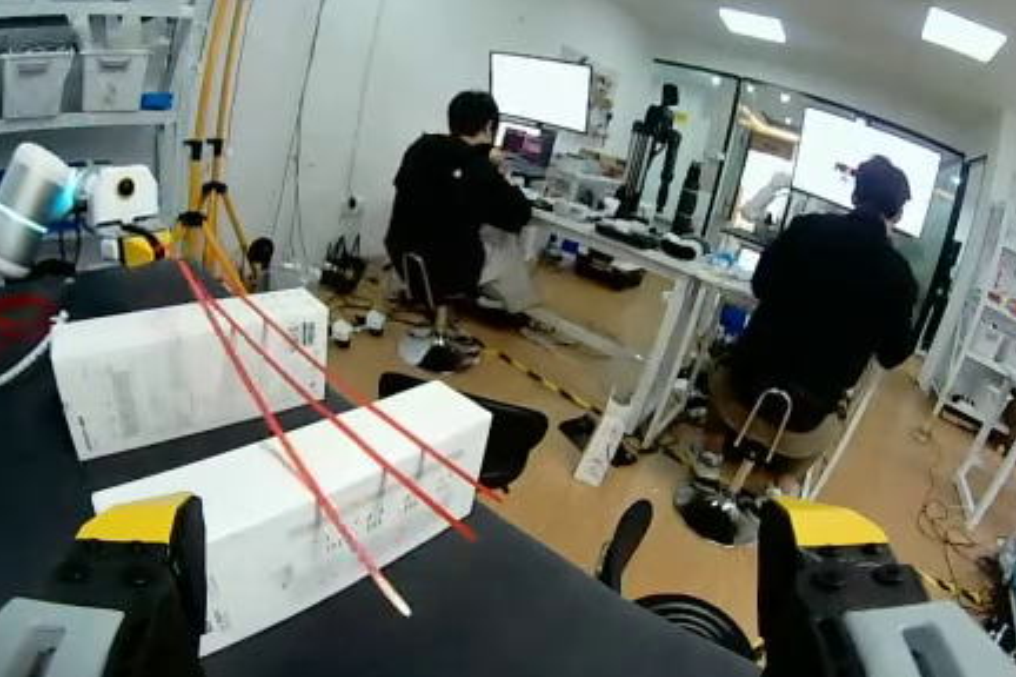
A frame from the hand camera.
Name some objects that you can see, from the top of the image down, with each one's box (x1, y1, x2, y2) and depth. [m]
white storage bin: [82, 49, 148, 110]; 1.278 m
computer monitor: [489, 52, 593, 134]; 2.374 m
white cardboard box: [52, 289, 327, 458]; 0.359 m
white cardboard box: [92, 383, 492, 656]; 0.236 m

